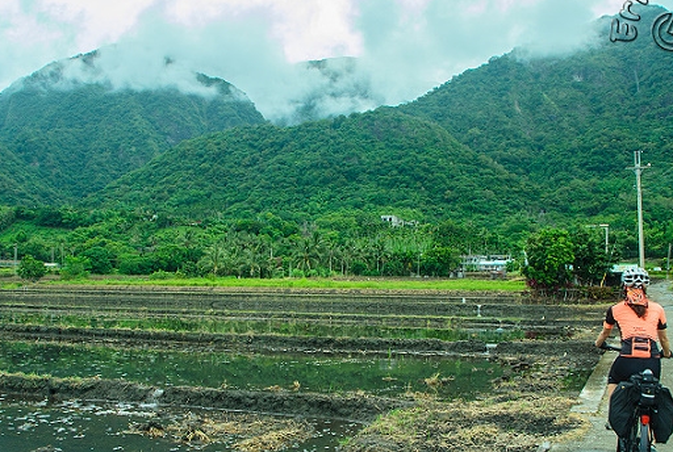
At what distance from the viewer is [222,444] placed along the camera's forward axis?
811 cm

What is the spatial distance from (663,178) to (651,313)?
84.1 m

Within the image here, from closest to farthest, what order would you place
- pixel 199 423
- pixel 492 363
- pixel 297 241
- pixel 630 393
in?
pixel 630 393 → pixel 199 423 → pixel 492 363 → pixel 297 241

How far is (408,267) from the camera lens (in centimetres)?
6056

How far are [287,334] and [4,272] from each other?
165 feet

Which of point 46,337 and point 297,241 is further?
point 297,241

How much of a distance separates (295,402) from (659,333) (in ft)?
21.6

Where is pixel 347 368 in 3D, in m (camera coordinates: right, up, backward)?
(0.28, -3.56, -14.85)

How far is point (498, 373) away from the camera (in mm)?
13501

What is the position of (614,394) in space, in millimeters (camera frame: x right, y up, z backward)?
(2196, -1335, -4671)

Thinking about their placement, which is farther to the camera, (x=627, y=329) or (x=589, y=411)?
(x=589, y=411)

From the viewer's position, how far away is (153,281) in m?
54.5

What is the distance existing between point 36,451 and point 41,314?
994 inches

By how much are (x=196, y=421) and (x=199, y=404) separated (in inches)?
57.4

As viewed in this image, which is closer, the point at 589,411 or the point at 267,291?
the point at 589,411

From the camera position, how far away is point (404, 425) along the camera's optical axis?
8112mm

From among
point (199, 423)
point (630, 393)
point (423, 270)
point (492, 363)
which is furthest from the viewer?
point (423, 270)

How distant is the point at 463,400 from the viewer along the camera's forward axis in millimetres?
10377

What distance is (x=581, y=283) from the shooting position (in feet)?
118

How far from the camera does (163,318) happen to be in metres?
28.7

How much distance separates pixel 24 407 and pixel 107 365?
4.78m

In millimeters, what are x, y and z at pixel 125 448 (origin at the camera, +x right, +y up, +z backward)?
(-2858, -3021, -8058)

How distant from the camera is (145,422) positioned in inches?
363
